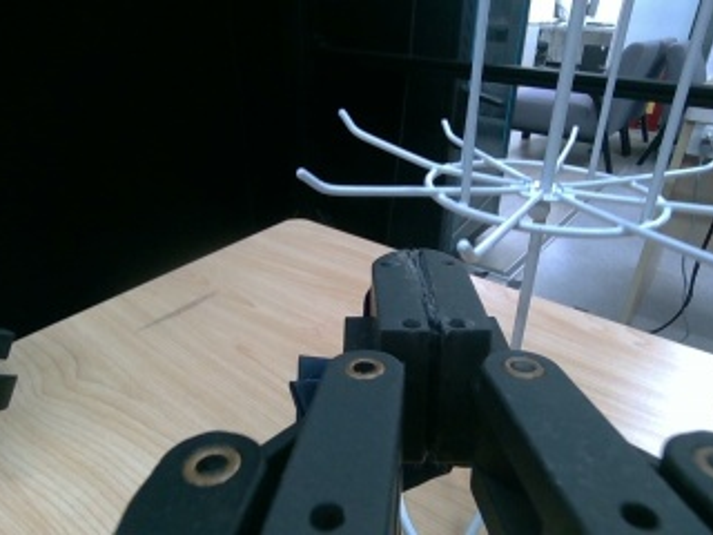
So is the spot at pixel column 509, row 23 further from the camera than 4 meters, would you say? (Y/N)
N
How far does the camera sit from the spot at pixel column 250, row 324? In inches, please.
around 18.3 inches
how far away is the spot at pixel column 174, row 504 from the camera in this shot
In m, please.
around 0.051 meters
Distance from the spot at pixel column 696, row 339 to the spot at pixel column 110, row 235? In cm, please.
around 172.3 centimeters
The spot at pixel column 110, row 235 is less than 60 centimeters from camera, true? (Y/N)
N
